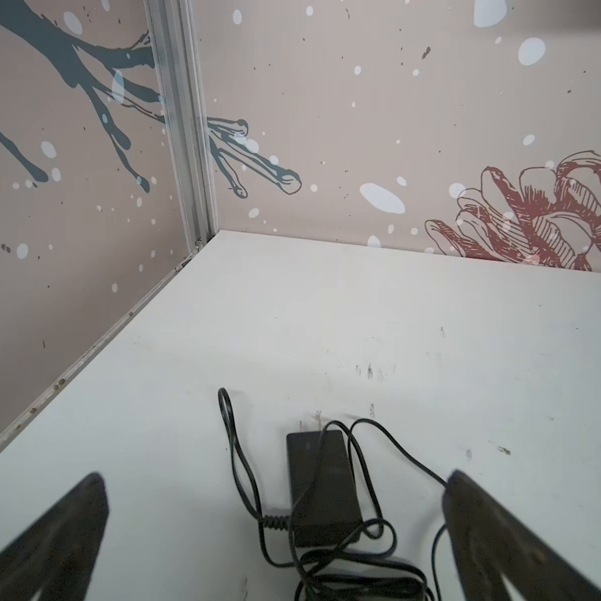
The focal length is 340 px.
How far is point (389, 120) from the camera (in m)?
0.416
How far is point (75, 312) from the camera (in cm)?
35.9
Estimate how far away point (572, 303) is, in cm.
34.0
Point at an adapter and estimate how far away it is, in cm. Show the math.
Position in the image: (329, 518)
Edge pixels: (291, 490), (355, 486)
Size in pixels = √((355 - 291)² + (490 - 486)²) = 64 px
Actual size ≈ 3.4 cm
Depth = focal length · actual size / size in pixels = 340 · 3.4 / 64 = 18.1 cm
